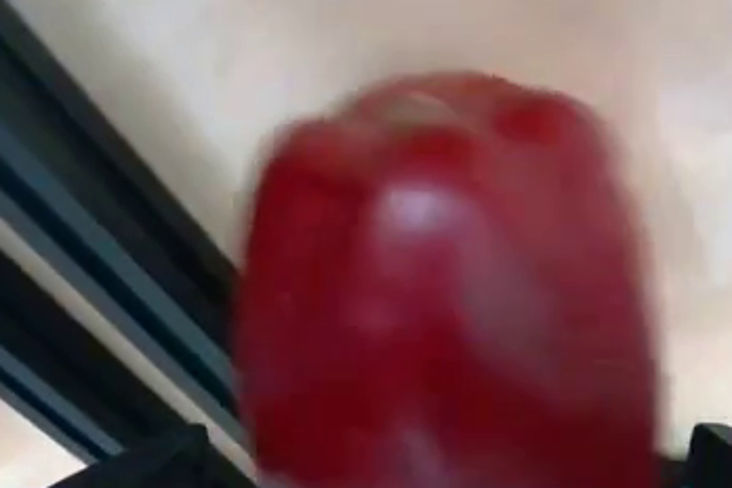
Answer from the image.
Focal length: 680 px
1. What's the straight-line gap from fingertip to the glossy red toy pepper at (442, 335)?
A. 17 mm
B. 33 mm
B.
